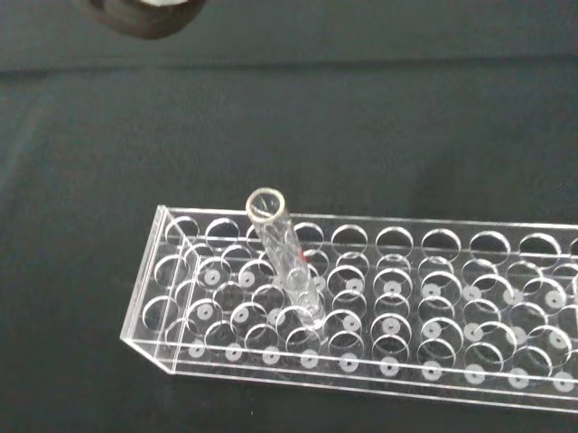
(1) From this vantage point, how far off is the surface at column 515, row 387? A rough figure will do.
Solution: Looking through the camera, the surface at column 515, row 387 is about 313mm away.
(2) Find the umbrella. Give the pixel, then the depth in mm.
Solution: The camera can't see the umbrella from here.
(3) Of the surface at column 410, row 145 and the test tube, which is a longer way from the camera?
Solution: When the surface at column 410, row 145 and the test tube are compared by camera distance, the farther is the surface at column 410, row 145.
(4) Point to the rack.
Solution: column 433, row 315
